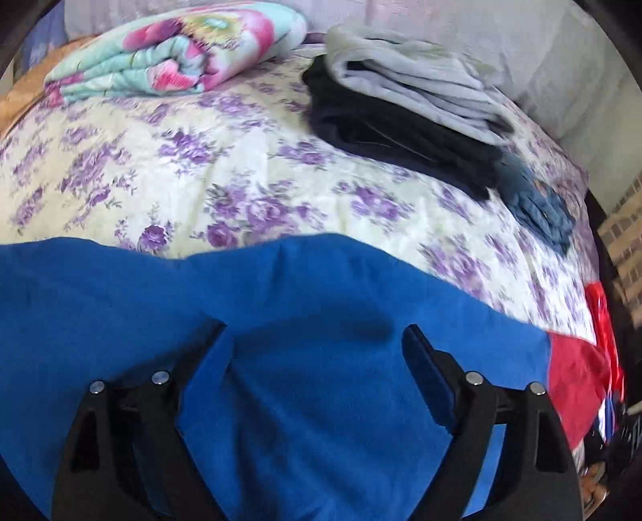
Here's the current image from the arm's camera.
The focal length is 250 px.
Query: Of the two, point (216, 430) and the bedspread @ (192, 188), which is closest to the camera?
Result: Point (216, 430).
Query: Give the depth of the blue pants @ (280, 360) relative to the camera. [millimeters]
Result: 101mm.
Query: How much distance separates the camera from point (110, 293) (millimeters)?
Result: 88mm.
Query: Estimate the real-world distance between the blue pants @ (280, 360) and the bedspread @ (192, 188). [millimeters]
Result: 123mm.
Query: Could you estimate how far point (497, 245) is from the camera (millimeters)?
Result: 221mm.
